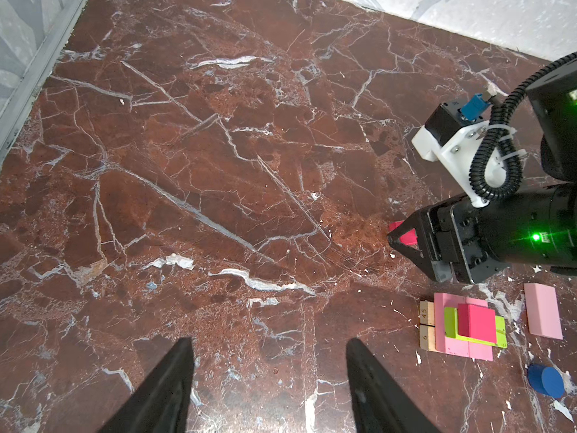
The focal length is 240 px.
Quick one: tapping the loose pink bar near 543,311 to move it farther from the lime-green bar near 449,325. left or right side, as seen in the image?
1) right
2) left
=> 2) left
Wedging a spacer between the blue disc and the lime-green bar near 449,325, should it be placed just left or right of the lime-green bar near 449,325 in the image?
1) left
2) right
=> 2) right
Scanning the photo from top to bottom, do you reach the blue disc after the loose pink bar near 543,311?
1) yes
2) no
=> 1) yes
